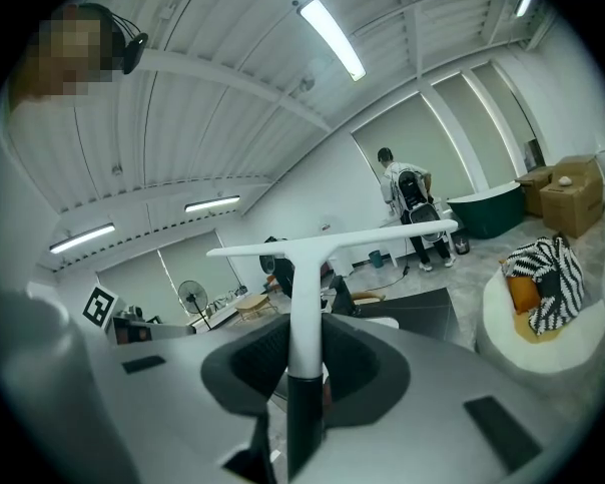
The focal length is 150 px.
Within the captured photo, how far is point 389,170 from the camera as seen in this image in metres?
1.551

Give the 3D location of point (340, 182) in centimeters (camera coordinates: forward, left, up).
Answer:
(284.9, -74.5, 118.3)

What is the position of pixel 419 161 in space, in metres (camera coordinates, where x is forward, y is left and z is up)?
(1.986, -1.965, 1.364)

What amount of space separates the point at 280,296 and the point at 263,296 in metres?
0.849

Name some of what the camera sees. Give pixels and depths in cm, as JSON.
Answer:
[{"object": "squeegee", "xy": [305, 289], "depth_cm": 10.1}]

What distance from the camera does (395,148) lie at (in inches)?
84.54

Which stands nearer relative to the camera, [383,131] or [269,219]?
[383,131]

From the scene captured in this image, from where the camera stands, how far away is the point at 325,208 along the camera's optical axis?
10.414ft

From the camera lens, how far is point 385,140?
2193mm

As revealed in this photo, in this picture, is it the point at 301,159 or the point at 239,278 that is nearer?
the point at 301,159

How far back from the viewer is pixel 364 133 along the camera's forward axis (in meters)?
2.343

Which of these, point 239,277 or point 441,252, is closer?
point 441,252

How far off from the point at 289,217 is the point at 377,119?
282.9 centimetres

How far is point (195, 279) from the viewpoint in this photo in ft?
11.610

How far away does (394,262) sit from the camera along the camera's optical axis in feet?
7.226

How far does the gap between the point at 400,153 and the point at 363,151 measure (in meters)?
0.674

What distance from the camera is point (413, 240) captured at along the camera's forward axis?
1665 millimetres

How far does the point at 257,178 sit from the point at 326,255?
11.763 ft
